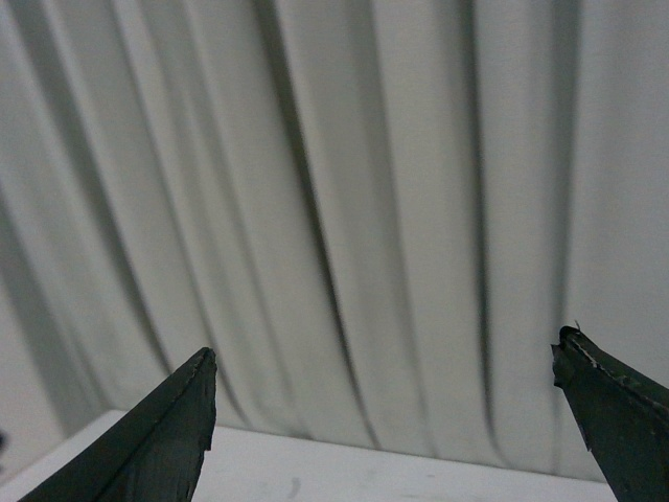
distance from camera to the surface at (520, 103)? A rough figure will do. 336 mm
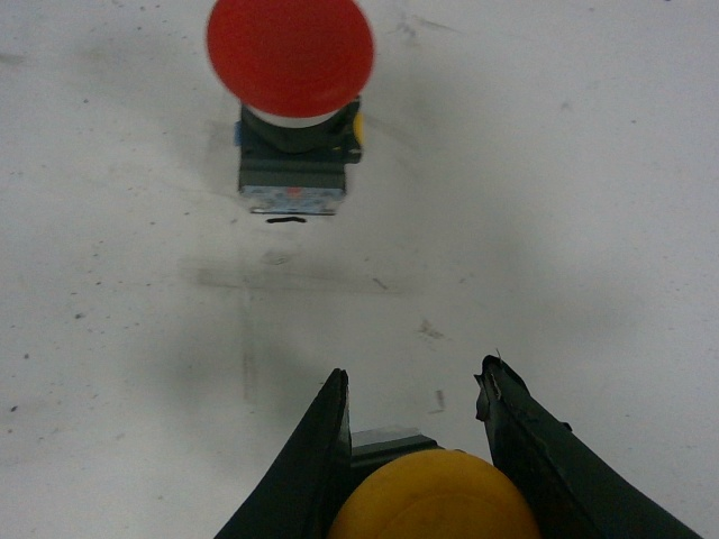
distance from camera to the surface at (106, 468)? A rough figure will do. 143 mm
